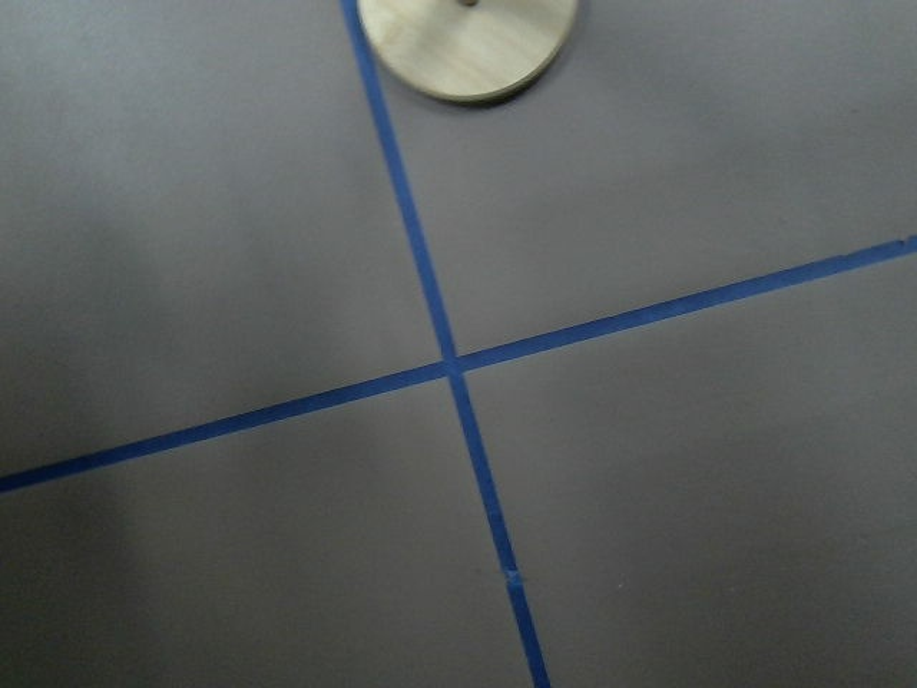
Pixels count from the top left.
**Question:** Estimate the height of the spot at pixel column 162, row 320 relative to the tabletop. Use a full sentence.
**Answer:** Measured up from the tabletop, the spot at pixel column 162, row 320 is at 0.0 cm.

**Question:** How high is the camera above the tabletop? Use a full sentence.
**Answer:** The camera is 39.9 cm above the tabletop.

